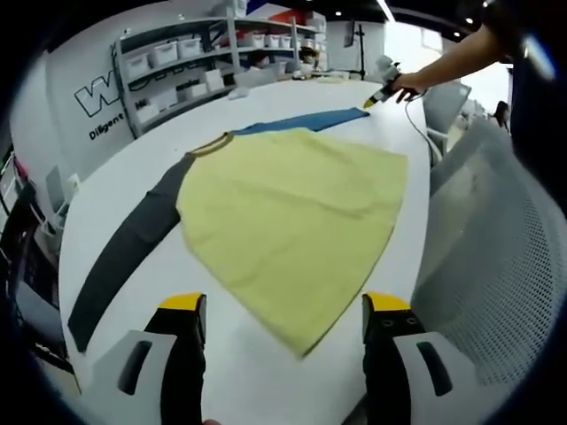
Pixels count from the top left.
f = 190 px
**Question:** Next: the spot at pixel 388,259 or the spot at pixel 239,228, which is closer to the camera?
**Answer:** spot at pixel 388,259

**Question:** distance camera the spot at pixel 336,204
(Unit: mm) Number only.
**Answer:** 240

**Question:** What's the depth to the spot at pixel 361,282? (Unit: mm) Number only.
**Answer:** 165

